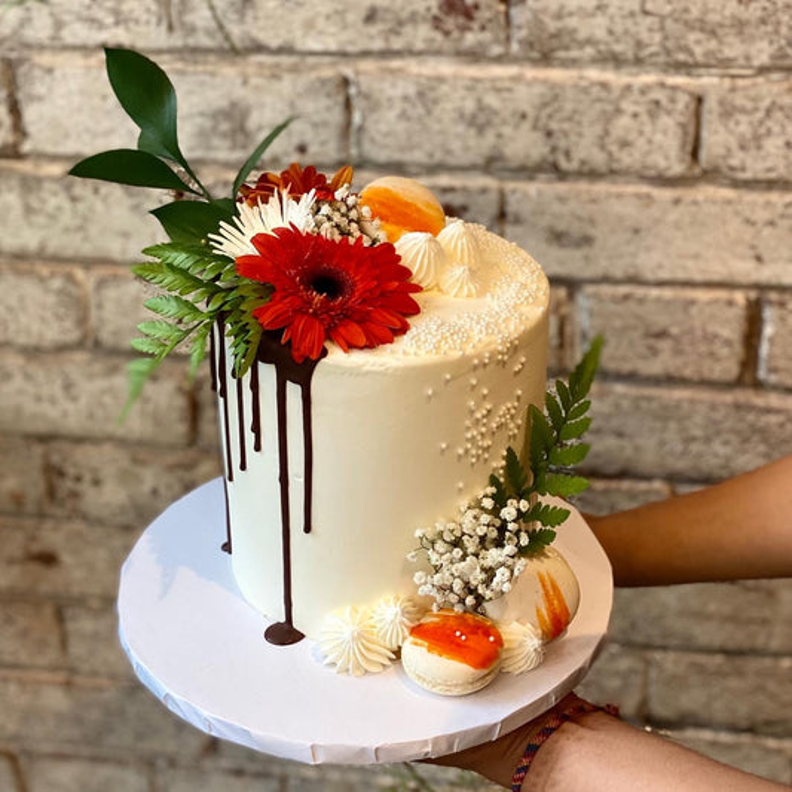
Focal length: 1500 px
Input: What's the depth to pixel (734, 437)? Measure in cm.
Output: About 100.8 cm.
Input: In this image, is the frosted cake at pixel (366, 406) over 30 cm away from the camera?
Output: Yes.
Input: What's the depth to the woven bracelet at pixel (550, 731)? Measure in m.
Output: About 0.768 m.
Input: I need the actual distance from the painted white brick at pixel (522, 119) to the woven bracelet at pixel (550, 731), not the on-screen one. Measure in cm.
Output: About 38.4 cm.
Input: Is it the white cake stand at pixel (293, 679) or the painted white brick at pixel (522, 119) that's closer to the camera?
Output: The white cake stand.
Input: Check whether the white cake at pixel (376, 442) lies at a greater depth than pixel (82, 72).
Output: No.
